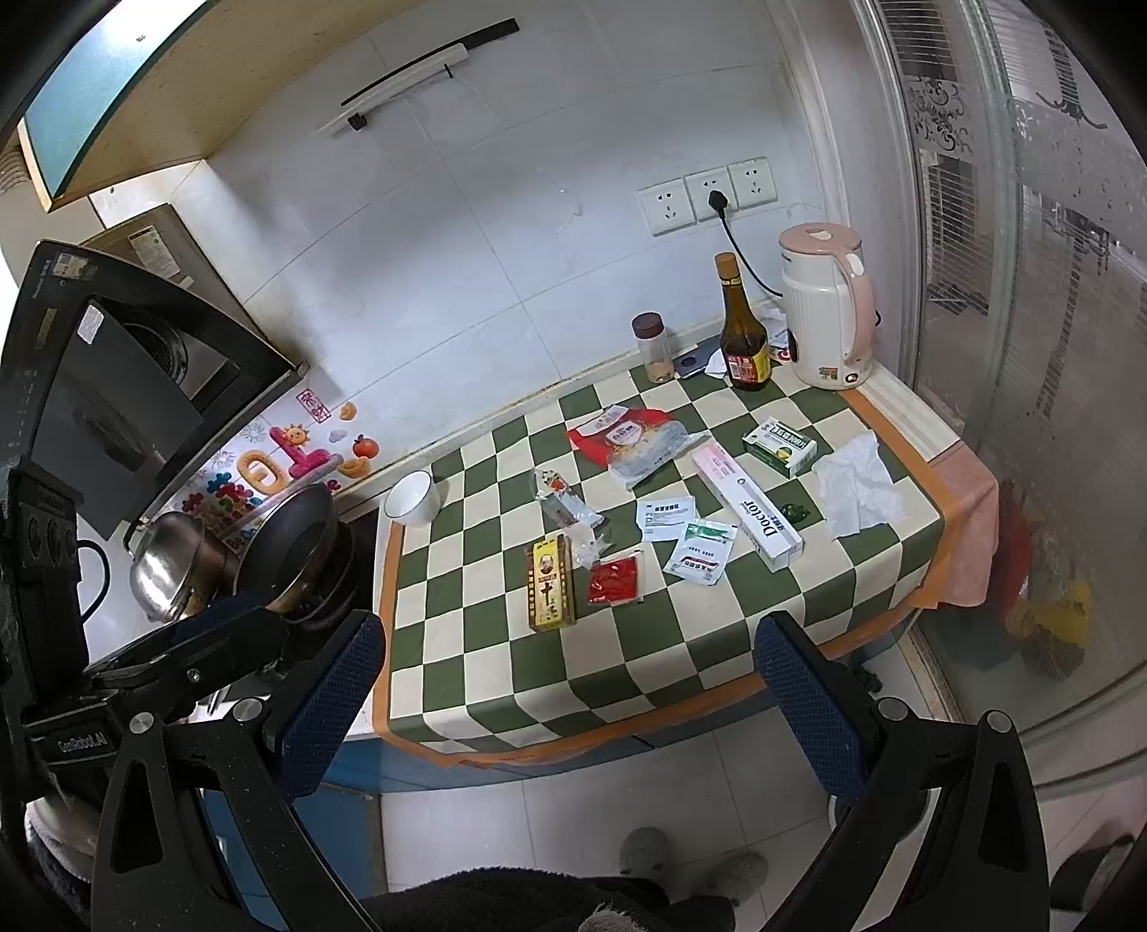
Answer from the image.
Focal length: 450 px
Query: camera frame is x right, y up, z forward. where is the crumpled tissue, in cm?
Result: (37.8, 0.2, 49.5)
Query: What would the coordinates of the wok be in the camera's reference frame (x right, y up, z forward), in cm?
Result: (-61.4, -14.6, 83.5)
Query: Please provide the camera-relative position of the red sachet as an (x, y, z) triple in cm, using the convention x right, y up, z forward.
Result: (5.9, -11.9, 56.3)
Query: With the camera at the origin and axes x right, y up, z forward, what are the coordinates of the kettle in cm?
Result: (36.3, 24.9, 50.9)
